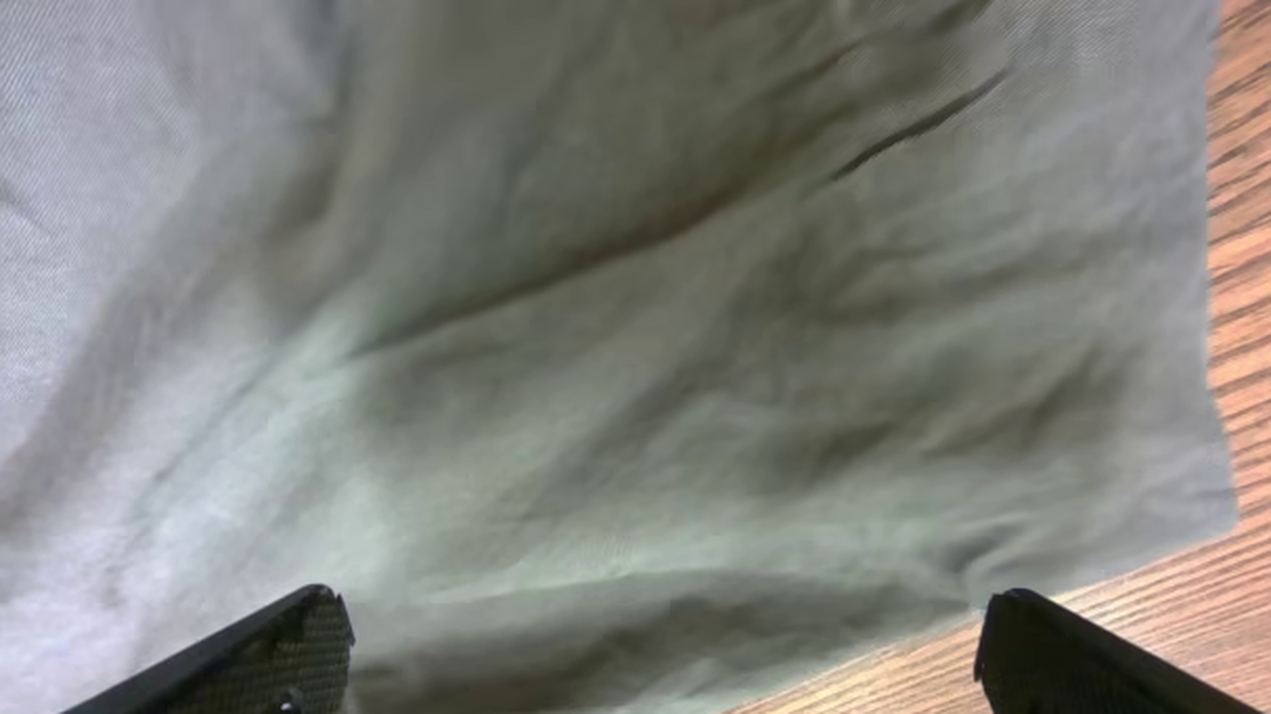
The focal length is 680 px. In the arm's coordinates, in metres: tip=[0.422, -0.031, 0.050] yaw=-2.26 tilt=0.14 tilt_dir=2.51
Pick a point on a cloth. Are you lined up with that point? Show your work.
Cloth: pixel (620, 327)
Going straight down, the gripper lands at: (663, 395)
Offset right in the picture ≈ -0.008 m
Offset up in the picture ≈ 0.016 m
Picture right, in the arm's axes = (cos(yaw), sin(yaw)) = (cos(-2.26), sin(-2.26)) = (-0.636, -0.772)
Picture up, in the arm's axes = (-sin(yaw), cos(yaw)) = (0.772, -0.636)
Move = offset right × picture right + offset up × picture up = -0.008 × (-0.636, -0.772) + 0.016 × (0.772, -0.636) = (0.017, -0.004) m
Goal = tip + move = (0.422, -0.031) + (0.017, -0.004) = (0.439, -0.035) m
Length of the move = √(0.017² + (-0.004)²) = 0.017 m
Lined up (within 0.02 m)? 0.017 < 0.02, so yes
